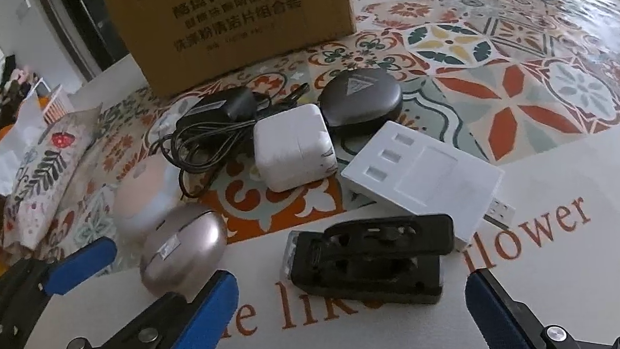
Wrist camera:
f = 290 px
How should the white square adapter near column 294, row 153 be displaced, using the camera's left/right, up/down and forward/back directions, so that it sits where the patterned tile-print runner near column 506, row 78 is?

159 mm right / 73 mm up / 52 mm forward

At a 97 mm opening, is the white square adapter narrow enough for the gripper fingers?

Yes

